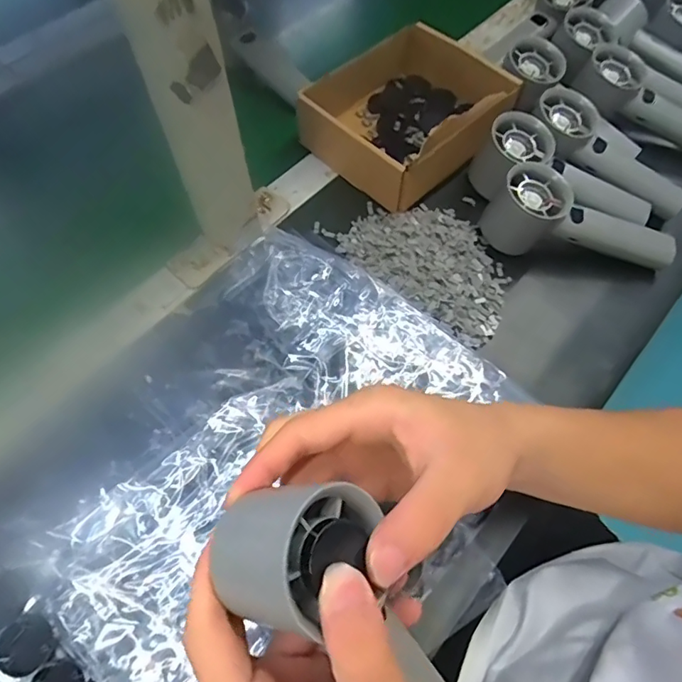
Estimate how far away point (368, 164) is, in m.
0.44
